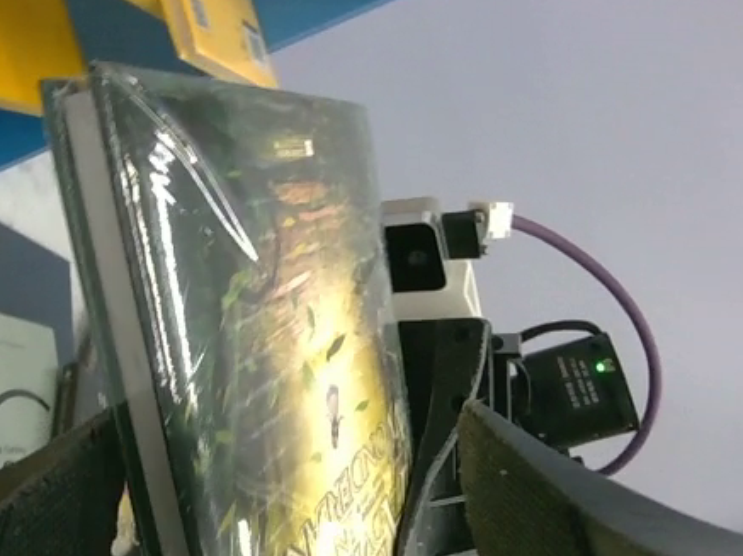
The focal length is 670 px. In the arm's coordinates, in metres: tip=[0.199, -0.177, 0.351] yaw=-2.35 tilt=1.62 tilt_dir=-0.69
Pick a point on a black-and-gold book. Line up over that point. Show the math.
Black-and-gold book: pixel (223, 199)
Going straight down, the gripper lands at: (278, 406)
Gap right in the image ~ -0.043 m
Gap up in the image ~ 0.019 m
Image right, in the arm's axes = (cos(yaw), sin(yaw)) = (cos(-2.35), sin(-2.35)) = (-0.703, -0.711)
Image up, in the arm's axes = (-sin(yaw), cos(yaw)) = (0.711, -0.703)
Move = gap right * image right + gap up * image up = -0.043 * (-0.703, -0.711) + 0.019 * (0.711, -0.703) = (0.044, 0.017) m
New position = tip + move = (0.199, -0.177) + (0.044, 0.017) = (0.243, -0.160) m
Distance to move = sqrt(0.044**2 + 0.017**2) = 0.047 m
Lined up before moving (within 0.02 m)? 0.047 >= 0.02, so no
